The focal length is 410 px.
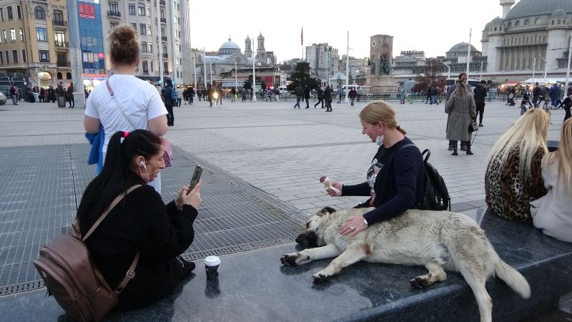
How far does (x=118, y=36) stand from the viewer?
3.21 m

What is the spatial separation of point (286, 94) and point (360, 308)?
171 feet

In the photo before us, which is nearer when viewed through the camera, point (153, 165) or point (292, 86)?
point (153, 165)

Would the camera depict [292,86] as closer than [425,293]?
No

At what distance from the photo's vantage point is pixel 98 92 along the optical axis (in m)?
3.29

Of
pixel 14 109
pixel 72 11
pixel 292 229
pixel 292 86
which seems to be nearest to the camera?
pixel 292 229

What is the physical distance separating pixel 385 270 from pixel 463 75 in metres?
7.92

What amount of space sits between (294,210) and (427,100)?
37784 mm

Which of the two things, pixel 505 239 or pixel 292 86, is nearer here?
pixel 505 239

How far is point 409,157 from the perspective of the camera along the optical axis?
3133 millimetres

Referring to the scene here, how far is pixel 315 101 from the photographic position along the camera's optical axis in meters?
43.8

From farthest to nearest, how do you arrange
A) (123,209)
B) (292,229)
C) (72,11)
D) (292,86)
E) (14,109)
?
(292,86) → (14,109) → (72,11) → (292,229) → (123,209)

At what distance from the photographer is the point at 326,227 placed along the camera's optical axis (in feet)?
11.0

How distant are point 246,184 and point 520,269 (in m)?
4.38

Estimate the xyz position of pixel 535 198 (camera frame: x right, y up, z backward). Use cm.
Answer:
(236, -35, -389)

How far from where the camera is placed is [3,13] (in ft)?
218

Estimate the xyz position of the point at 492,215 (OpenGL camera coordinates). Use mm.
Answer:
(2196, -575, -4387)

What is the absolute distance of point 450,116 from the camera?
9648mm

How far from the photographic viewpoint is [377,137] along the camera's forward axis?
3.40 metres

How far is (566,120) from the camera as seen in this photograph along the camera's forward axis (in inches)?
138

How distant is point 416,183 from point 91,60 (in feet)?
168

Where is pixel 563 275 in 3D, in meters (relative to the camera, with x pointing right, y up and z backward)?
(2.38, -0.98, -3.52)

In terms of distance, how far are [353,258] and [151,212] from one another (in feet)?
4.96
